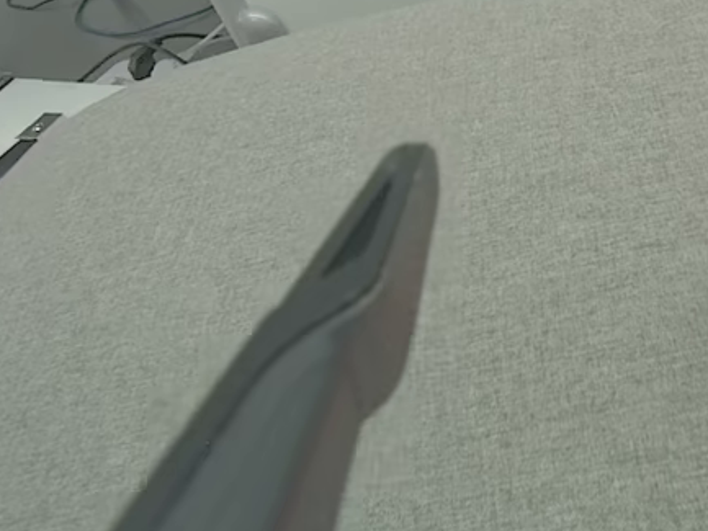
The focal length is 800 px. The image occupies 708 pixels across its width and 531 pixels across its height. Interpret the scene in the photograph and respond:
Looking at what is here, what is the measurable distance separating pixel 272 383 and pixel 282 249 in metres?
0.219

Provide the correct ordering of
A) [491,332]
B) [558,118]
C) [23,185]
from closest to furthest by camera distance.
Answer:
[491,332] < [558,118] < [23,185]

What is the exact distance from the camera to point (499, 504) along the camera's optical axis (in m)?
0.209

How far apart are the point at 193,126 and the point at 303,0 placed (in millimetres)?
309

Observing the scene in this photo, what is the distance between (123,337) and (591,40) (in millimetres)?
206

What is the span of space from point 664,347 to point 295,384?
0.523ft

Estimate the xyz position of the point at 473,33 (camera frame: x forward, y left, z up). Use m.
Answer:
(0.350, -0.051, 0.104)

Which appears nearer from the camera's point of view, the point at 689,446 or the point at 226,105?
the point at 689,446

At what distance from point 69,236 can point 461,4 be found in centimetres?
20.3

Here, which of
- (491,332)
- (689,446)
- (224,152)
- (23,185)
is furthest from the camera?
(23,185)

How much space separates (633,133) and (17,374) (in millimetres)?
228

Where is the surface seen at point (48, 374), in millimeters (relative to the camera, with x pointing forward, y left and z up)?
(311, 100, -34)

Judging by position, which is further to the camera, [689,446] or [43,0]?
[43,0]

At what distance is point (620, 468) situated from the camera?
0.201m

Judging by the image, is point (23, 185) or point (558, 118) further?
point (23, 185)

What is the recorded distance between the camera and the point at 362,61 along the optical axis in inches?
14.50

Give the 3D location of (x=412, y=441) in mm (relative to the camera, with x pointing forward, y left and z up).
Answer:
(230, -17, -47)

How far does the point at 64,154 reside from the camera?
42.2cm

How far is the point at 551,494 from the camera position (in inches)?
8.06

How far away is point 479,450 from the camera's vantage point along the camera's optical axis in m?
0.220

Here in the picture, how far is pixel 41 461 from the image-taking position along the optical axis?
286 millimetres

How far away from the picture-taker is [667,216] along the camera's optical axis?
0.237 m

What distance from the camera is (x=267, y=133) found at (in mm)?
351
